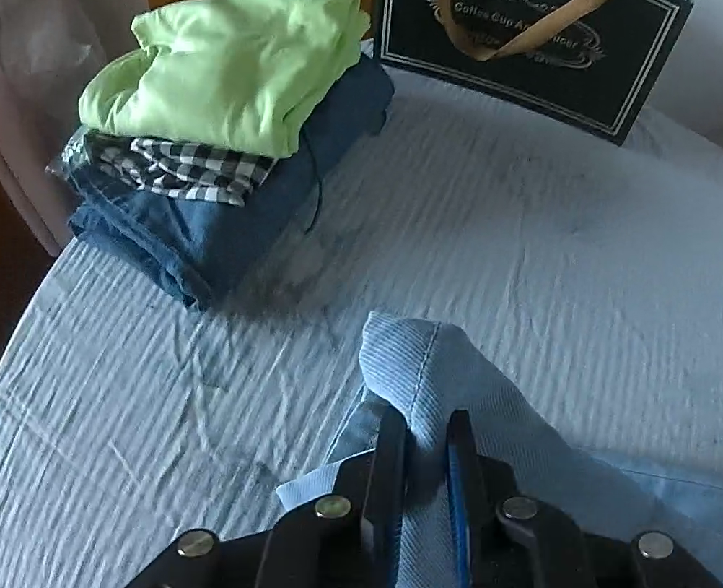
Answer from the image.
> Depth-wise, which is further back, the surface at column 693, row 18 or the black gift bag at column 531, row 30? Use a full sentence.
Of the surface at column 693, row 18 and the black gift bag at column 531, row 30, the one farther from the camera is the surface at column 693, row 18.
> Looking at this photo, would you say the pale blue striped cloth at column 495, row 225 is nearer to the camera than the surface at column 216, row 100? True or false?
False
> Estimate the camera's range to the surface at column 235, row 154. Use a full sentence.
The surface at column 235, row 154 is at a depth of 260 millimetres.
